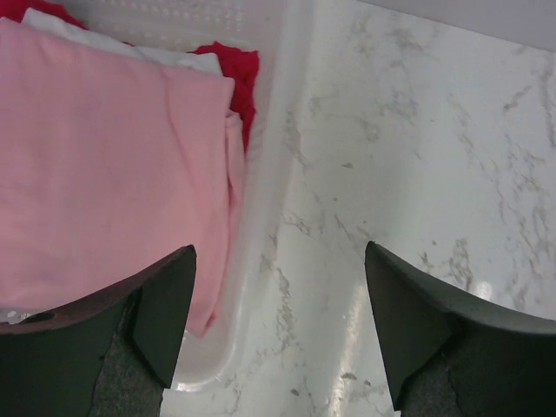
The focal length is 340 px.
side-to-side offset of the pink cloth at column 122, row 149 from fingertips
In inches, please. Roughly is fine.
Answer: Around 5 in to the left.
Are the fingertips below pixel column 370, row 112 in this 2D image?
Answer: Yes.
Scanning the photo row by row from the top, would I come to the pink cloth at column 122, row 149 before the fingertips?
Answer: Yes.
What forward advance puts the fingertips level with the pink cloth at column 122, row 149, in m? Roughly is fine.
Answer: 0.14 m more.
